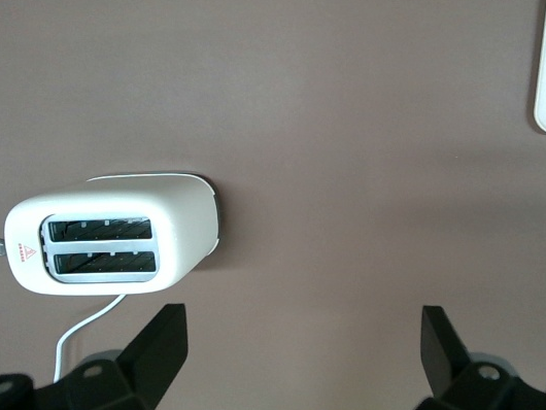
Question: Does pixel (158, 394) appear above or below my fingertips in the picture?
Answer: Pixel (158, 394) appears below the fingertips in the picture.

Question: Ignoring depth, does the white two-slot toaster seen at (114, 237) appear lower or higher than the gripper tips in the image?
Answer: The white two-slot toaster seen at (114, 237) is higher in the image.

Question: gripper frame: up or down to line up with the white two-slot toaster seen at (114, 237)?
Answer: Go down.

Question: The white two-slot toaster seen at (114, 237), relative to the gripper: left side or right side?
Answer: Confirmed: left.

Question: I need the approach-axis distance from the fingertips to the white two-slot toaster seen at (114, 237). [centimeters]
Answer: 33.7 cm more.

